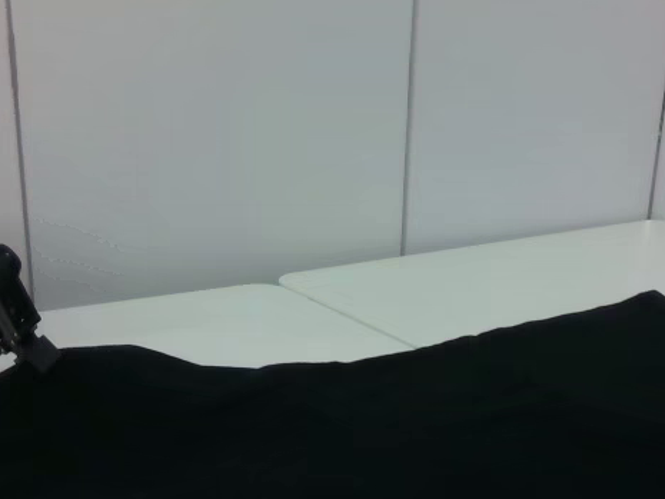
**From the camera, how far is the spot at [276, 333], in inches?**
27.1 in.

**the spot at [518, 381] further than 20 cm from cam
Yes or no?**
Yes.

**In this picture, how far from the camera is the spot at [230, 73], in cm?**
83.1 cm.

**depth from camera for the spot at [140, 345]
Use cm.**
65.1 cm.

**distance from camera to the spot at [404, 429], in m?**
0.508 m.

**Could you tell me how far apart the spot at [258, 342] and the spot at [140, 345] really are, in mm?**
89 mm.

